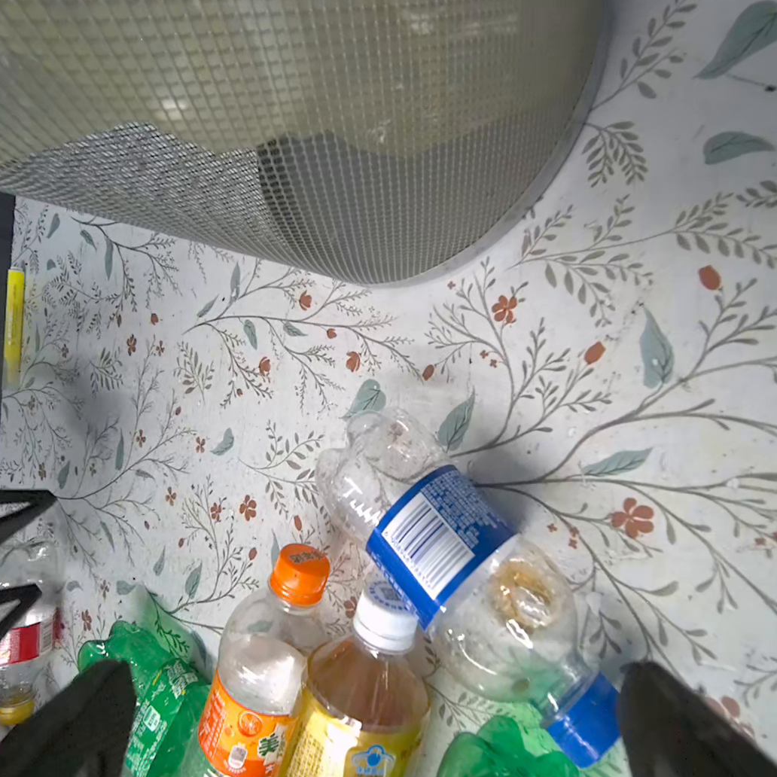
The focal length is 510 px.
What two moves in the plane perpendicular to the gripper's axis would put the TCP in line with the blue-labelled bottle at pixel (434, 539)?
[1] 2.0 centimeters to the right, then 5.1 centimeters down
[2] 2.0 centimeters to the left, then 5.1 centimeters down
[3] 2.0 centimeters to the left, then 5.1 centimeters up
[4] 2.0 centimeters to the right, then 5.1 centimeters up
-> [1] 2.0 centimeters to the right, then 5.1 centimeters down
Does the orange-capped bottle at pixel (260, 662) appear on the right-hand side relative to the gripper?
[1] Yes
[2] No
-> [2] No
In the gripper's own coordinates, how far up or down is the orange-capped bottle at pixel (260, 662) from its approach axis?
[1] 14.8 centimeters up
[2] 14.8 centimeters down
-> [2] 14.8 centimeters down
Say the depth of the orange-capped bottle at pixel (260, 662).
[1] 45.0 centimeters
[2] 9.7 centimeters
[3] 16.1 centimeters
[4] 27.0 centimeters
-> [4] 27.0 centimeters
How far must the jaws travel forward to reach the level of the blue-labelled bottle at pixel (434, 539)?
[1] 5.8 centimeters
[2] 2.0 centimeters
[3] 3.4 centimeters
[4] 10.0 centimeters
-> [4] 10.0 centimeters
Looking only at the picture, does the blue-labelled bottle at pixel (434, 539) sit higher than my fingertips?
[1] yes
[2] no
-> [1] yes
